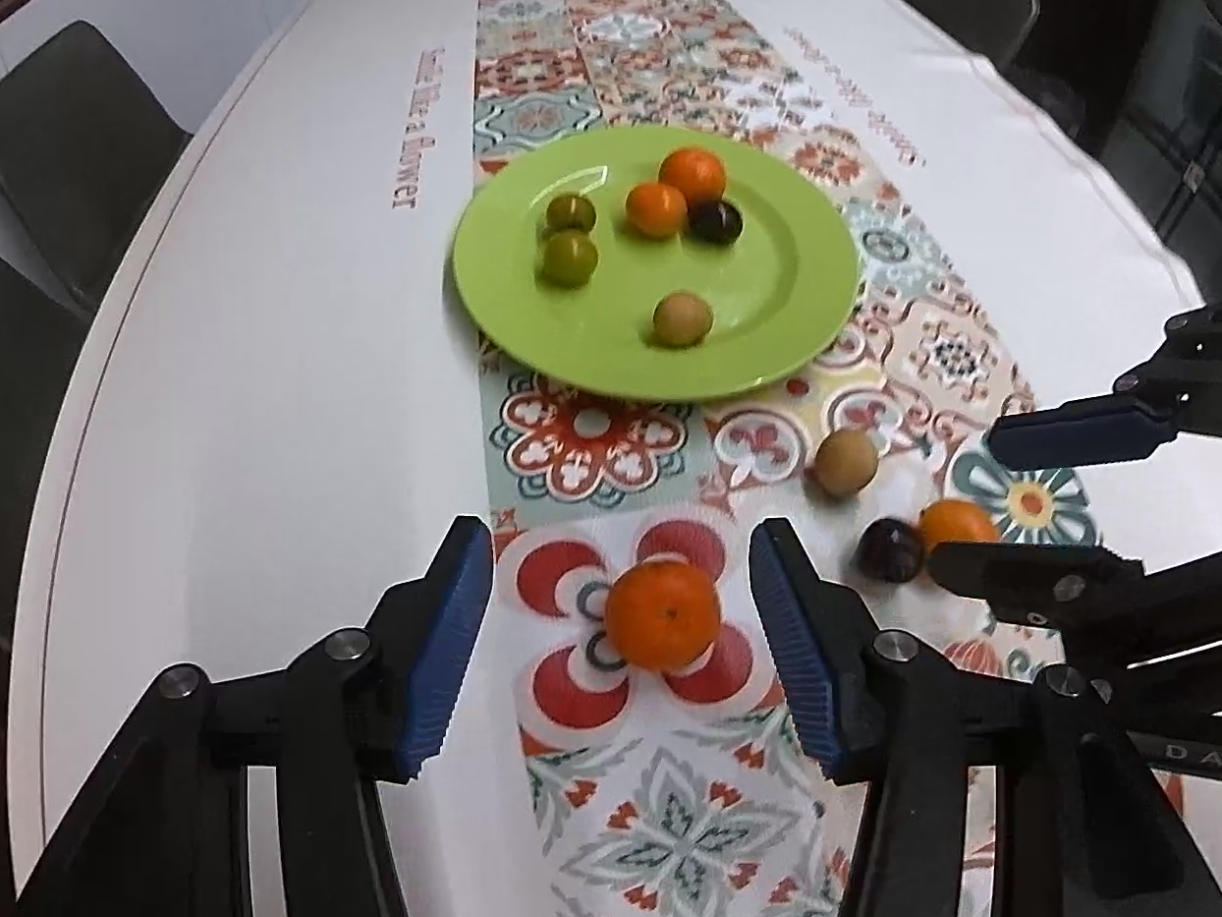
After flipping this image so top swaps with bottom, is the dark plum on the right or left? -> Right.
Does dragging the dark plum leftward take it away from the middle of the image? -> No.
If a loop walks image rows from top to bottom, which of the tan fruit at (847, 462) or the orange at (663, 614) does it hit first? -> The tan fruit.
